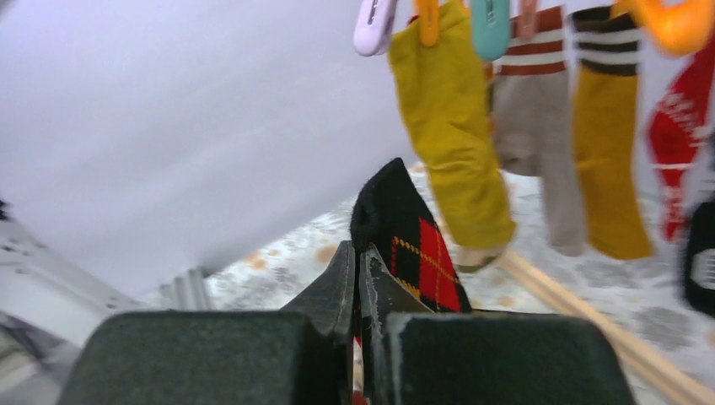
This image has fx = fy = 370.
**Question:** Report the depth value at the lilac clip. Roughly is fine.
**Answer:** 0.18 m.

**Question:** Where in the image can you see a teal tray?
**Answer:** Not in this picture.

